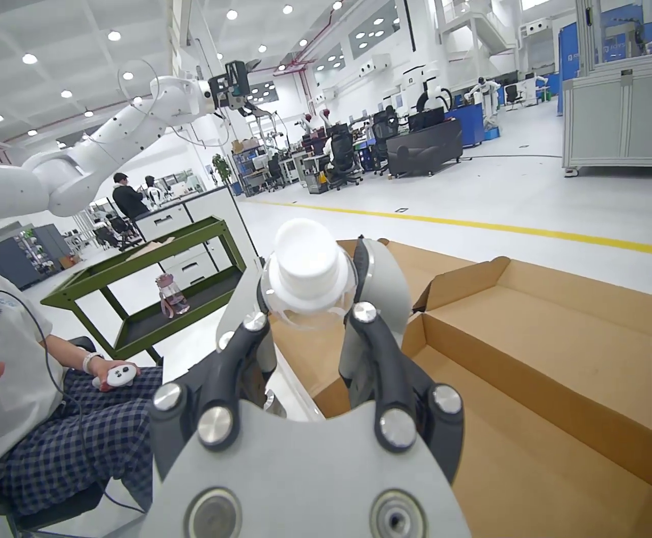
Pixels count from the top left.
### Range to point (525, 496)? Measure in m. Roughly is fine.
0.21

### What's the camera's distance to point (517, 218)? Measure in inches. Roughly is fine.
71

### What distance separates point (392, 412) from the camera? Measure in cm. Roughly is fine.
6

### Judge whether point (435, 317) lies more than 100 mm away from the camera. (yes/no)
Yes

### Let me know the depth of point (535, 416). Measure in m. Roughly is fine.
0.26

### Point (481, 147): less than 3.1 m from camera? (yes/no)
No

